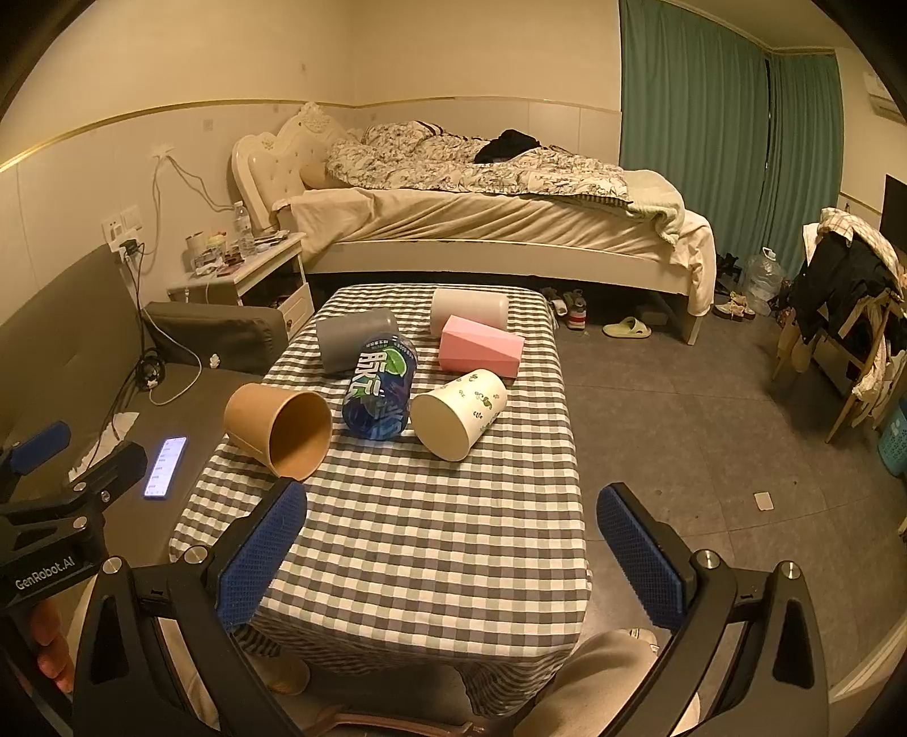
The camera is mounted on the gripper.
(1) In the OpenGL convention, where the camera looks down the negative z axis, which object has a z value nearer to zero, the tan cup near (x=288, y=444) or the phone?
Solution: The tan cup
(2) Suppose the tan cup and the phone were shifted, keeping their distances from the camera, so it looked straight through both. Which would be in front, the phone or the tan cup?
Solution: The tan cup
